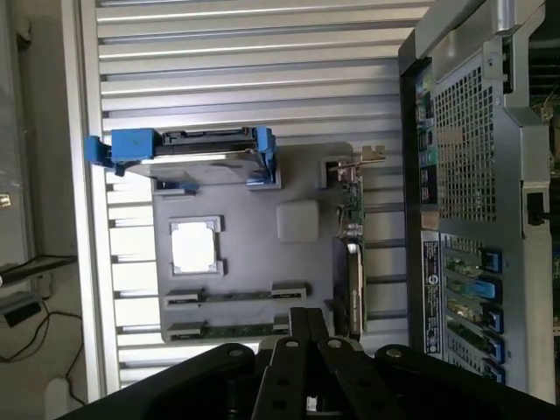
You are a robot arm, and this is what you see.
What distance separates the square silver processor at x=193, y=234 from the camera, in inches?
14.1

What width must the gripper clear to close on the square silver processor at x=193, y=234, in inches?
1.8

